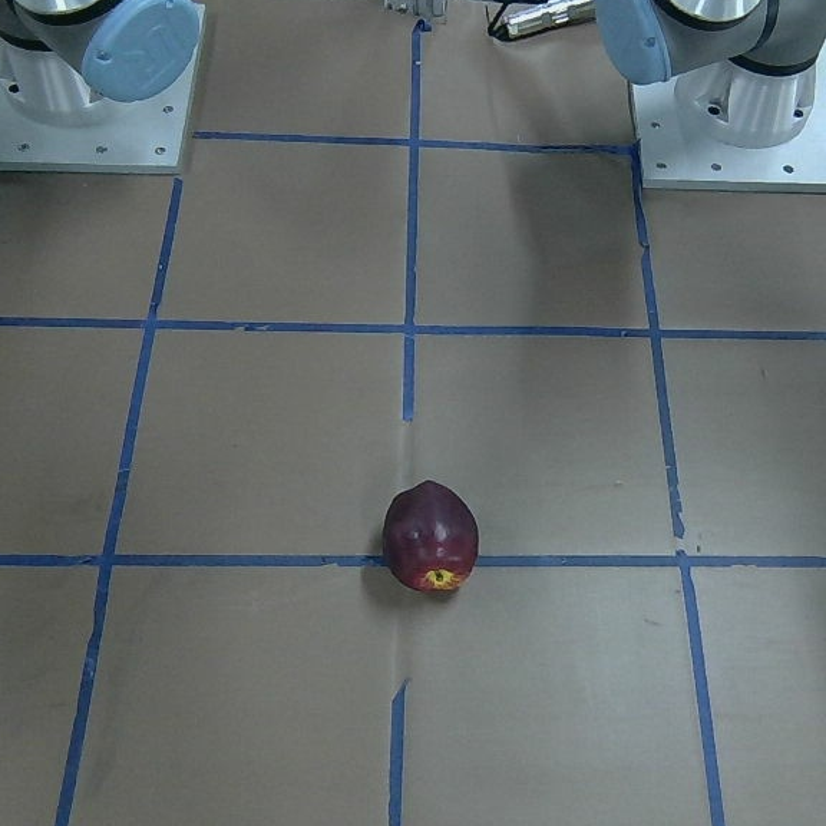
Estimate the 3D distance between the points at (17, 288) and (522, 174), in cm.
52.7
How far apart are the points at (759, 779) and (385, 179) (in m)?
0.68
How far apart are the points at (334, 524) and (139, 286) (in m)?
0.33
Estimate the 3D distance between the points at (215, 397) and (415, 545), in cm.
26.6
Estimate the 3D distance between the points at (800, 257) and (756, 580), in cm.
36.7
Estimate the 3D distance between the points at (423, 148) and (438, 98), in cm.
7.9
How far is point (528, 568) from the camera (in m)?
0.85
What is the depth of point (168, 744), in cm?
77.0
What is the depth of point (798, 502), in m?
0.90
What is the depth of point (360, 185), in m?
1.05
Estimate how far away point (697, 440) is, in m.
0.93
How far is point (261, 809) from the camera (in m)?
0.75
